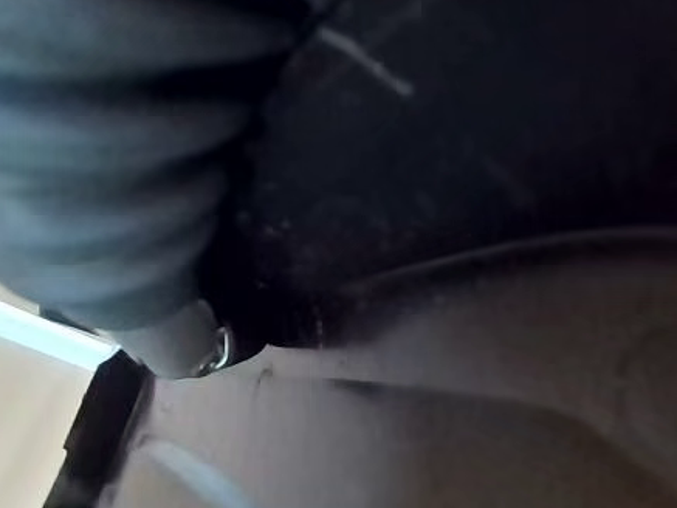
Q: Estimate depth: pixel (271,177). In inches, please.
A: Measured from the camera, pixel (271,177) is 3.3 inches away.
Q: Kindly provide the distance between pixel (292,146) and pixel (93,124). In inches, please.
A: The estimated distance from pixel (93,124) to pixel (292,146) is 1.1 inches.
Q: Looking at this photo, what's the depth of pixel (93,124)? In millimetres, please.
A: The z-distance from the camera to pixel (93,124) is 67 millimetres.
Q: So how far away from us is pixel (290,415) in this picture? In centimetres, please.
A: The distance between the lens and pixel (290,415) is 11.1 centimetres.
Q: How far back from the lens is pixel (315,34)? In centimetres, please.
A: In camera coordinates, pixel (315,34) has a depth of 7.0 centimetres.
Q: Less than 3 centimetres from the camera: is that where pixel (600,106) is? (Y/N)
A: N
